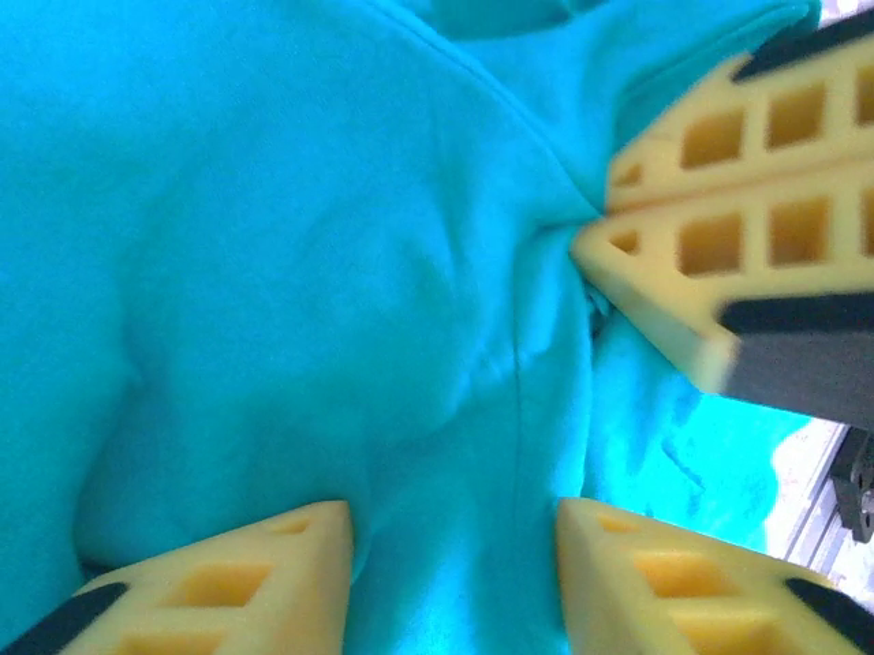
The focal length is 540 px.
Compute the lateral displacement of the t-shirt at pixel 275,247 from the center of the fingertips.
Left by 1.0 inches

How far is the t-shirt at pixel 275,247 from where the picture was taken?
3.1 inches

